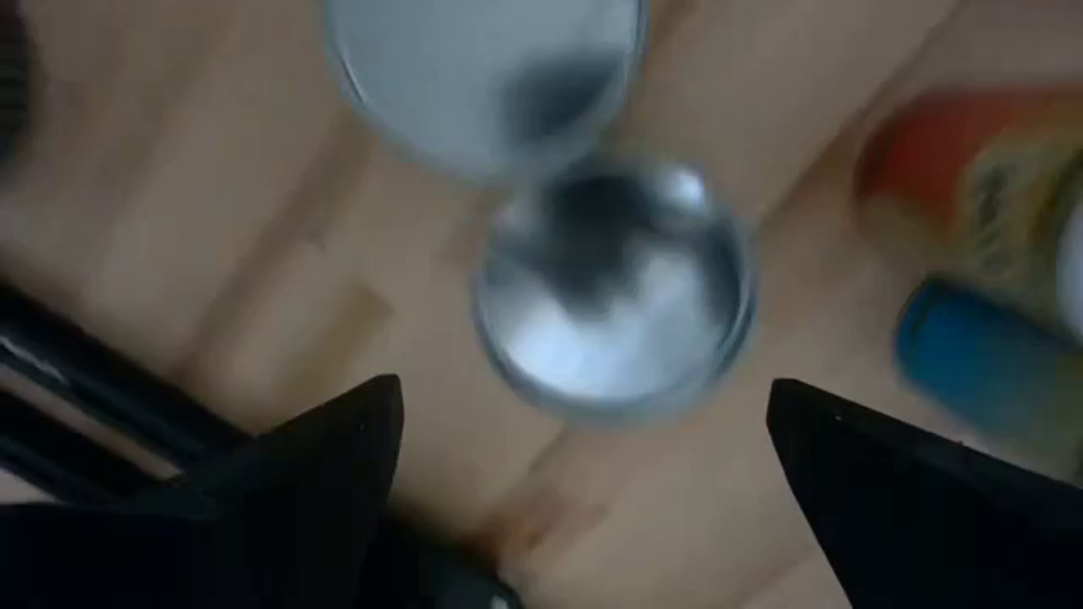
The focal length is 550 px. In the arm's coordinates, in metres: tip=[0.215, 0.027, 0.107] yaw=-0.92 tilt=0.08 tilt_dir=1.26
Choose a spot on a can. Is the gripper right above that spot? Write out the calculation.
Can: at (972, 161)
Going straight down, the gripper lands at: (584, 272)
Gap right in the image ≈ 0.107 m
Gap up in the image ≈ 0.047 m
Image right, in the arm's axes = (cos(yaw), sin(yaw)) = (cos(-0.92), sin(-0.92)) = (0.606, -0.796)
Image up, in the arm's axes = (-sin(yaw), cos(yaw)) = (0.796, 0.606)
Move = gap right × image right + gap up × image up = 0.107 × (0.606, -0.796) + 0.047 × (0.796, 0.606) = (0.102, -0.057) m
Goal = tip + move = (0.215, 0.027) + (0.102, -0.057) = (0.317, -0.030) m
Length of the move = √(0.102² + (-0.057)²) = 0.117 m
Lined up (within 0.02 m)? 0.117 ≥ 0.02, so no
